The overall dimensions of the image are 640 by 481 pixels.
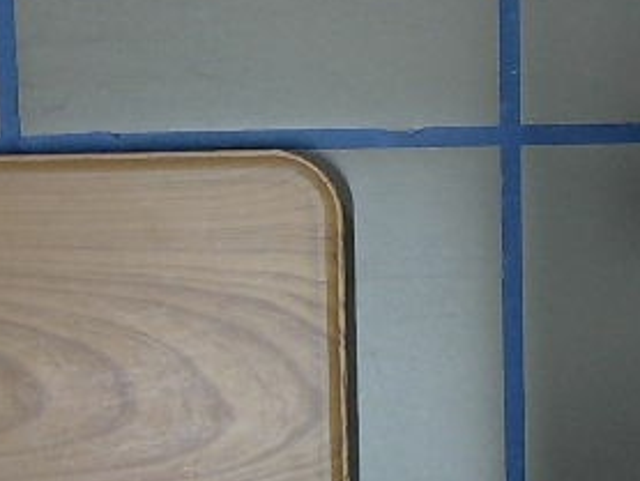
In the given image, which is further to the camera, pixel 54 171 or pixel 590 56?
pixel 54 171

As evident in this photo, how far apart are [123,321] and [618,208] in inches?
9.84

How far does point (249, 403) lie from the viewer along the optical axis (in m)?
0.543

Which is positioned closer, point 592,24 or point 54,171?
point 592,24

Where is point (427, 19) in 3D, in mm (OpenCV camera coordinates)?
(52, -108, 514)

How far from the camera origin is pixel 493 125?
1.688 feet

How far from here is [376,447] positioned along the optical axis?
21.18 inches

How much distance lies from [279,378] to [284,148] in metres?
0.114

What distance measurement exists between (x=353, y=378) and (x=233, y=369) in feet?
0.194

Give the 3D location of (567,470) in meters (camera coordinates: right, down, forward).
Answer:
(0.123, 0.115, 0.526)

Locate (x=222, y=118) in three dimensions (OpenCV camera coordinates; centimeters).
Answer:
(-4.7, -6.0, 53.4)

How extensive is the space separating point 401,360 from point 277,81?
15.0cm

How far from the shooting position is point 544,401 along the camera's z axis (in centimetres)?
52.4

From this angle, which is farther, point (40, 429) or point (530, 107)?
point (40, 429)

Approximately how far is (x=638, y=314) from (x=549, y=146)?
0.311 feet

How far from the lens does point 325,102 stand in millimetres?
525

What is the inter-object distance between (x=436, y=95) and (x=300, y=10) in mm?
78

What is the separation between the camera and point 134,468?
55.4 centimetres

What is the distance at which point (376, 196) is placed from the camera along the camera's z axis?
52.6 centimetres

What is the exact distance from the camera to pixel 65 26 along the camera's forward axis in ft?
1.771

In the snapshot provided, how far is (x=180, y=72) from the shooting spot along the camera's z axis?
534mm
